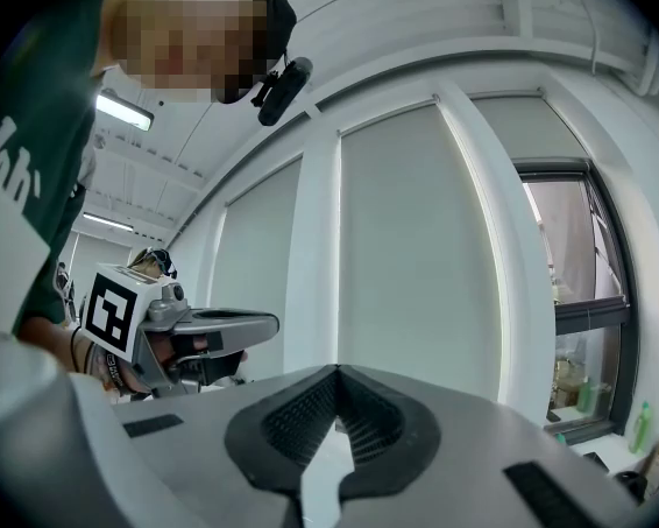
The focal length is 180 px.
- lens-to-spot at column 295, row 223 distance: 974 millimetres.
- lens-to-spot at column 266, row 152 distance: 1471 millimetres.
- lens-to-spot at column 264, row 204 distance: 1484 millimetres.
